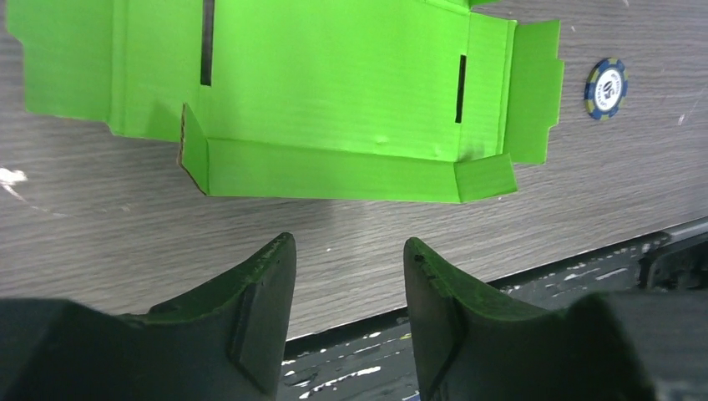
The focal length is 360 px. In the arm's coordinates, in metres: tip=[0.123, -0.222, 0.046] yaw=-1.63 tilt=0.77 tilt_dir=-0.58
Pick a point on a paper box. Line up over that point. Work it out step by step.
Paper box: pixel (355, 99)
Spot straight below the gripper: (318, 224)
Gap right in the image ≈ 0.015 m
Gap up in the image ≈ 0.060 m
Image right, in the arm's axes = (cos(yaw), sin(yaw)) = (cos(-1.63), sin(-1.63)) = (-0.059, -0.998)
Image up, in the arm's axes = (-sin(yaw), cos(yaw)) = (0.998, -0.059)
Move = gap right × image right + gap up × image up = 0.015 × (-0.059, -0.998) + 0.060 × (0.998, -0.059) = (0.059, -0.019) m
Goal = tip + move = (0.123, -0.222) + (0.059, -0.019) = (0.182, -0.241) m
Distance to move = √(0.059² + (-0.019)²) = 0.062 m
Lined up already (within 0.02 m)? 0.062 ≥ 0.02, so no
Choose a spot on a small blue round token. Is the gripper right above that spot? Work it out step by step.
Small blue round token: pixel (605, 87)
Spot straight below the gripper: (318, 224)
Gap right in the image ≈ 0.200 m
Gap up in the image ≈ 0.073 m
Image right, in the arm's axes = (cos(yaw), sin(yaw)) = (cos(-1.63), sin(-1.63)) = (-0.059, -0.998)
Image up, in the arm's axes = (-sin(yaw), cos(yaw)) = (0.998, -0.059)
Move = gap right × image right + gap up × image up = 0.200 × (-0.059, -0.998) + 0.073 × (0.998, -0.059) = (0.061, -0.204) m
Goal = tip + move = (0.123, -0.222) + (0.061, -0.204) = (0.184, -0.426) m
Distance to move = √(0.061² + (-0.204)²) = 0.213 m
Lined up (within 0.02 m)? 0.213 ≥ 0.02, so no
